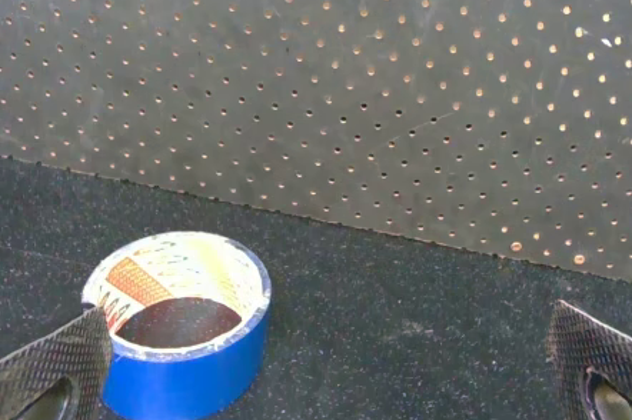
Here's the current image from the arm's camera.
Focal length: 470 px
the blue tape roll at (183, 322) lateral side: Left
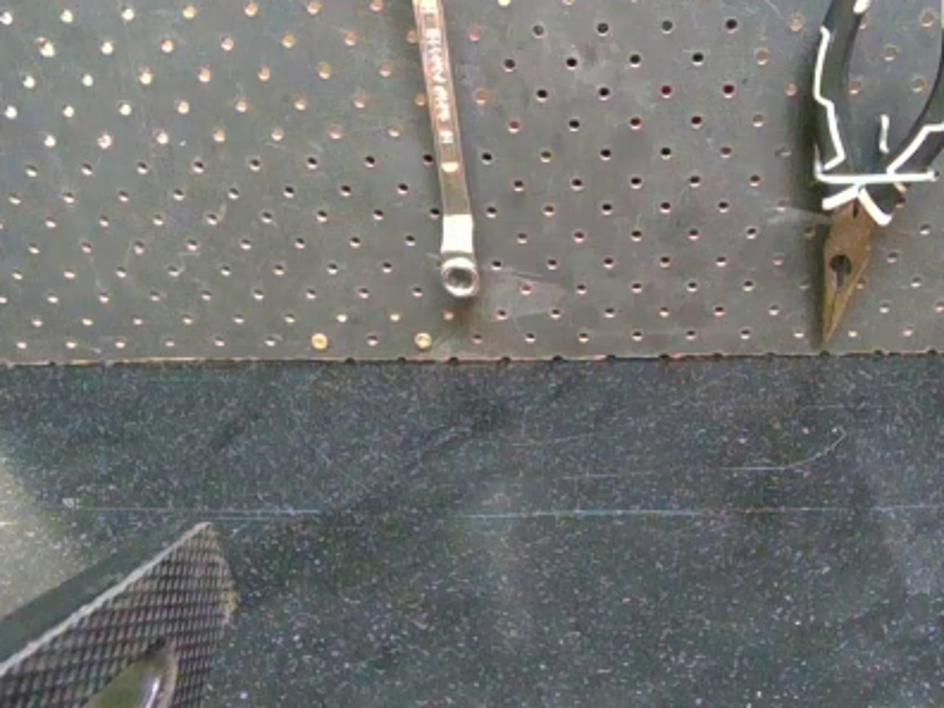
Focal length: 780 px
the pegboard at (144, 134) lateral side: Left
